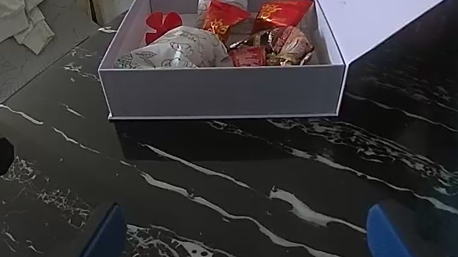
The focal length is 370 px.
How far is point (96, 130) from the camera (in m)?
0.339
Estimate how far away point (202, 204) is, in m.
0.276
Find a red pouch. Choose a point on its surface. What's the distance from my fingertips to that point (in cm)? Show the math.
Where the fingertips would meet: pixel (249, 205), depth ≈ 12.9 cm
Red pouch: pixel (274, 13), depth ≈ 43.0 cm
Ahead = object depth − fingertip depth = 43.0 − 12.9 = 30.1 cm
Right of the fingertips ≈ 3.2 cm
Down from the fingertips ≈ -14.3 cm
Straight-line distance = √(ahead² + right² + down²) = √(30.1² + 3.2² + (-14.3)²) = 33.5 cm
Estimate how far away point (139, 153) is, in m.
0.318
